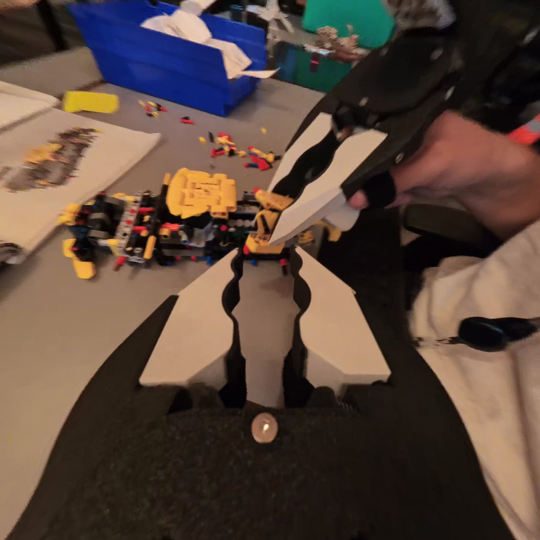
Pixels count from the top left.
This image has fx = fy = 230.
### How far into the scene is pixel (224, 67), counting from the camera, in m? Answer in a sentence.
From the look of it, pixel (224, 67) is 0.375 meters from the camera.

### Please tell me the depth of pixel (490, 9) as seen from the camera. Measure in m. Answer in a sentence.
Measured from the camera, pixel (490, 9) is 0.128 meters away.

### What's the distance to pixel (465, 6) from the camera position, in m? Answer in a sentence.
Seen from the camera, pixel (465, 6) lies at a depth of 0.121 meters.

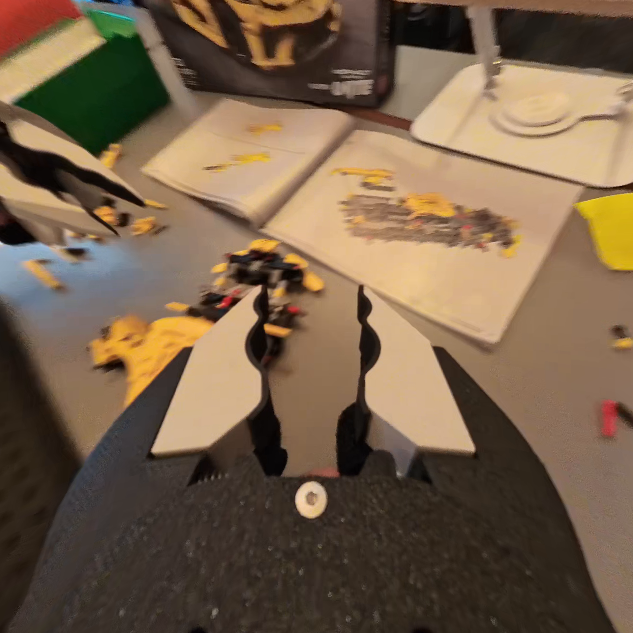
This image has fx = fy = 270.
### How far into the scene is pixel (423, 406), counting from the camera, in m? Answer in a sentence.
From the look of it, pixel (423, 406) is 0.072 meters from the camera.

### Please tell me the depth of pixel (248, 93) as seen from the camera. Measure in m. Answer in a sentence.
Measured from the camera, pixel (248, 93) is 0.439 meters away.

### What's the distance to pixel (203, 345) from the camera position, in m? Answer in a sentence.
Seen from the camera, pixel (203, 345) lies at a depth of 0.093 meters.

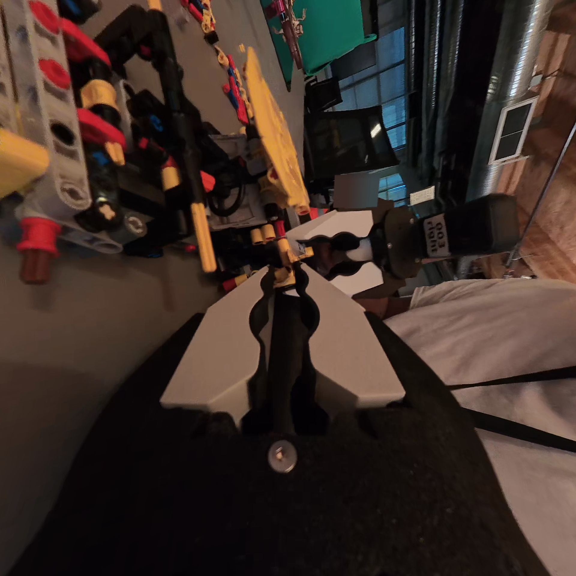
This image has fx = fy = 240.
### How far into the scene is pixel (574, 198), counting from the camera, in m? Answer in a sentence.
From the look of it, pixel (574, 198) is 3.044 meters from the camera.

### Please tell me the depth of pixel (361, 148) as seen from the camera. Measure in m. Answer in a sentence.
Measured from the camera, pixel (361, 148) is 1.142 meters away.

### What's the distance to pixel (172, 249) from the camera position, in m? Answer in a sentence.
Seen from the camera, pixel (172, 249) lies at a depth of 0.128 meters.

